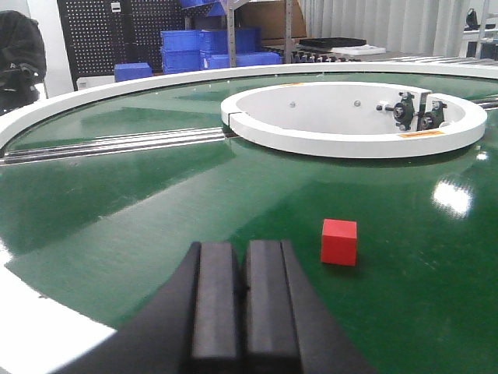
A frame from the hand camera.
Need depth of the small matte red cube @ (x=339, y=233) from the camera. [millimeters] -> Roughly 401 mm.
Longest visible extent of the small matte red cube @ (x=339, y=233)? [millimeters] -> close to 47 mm
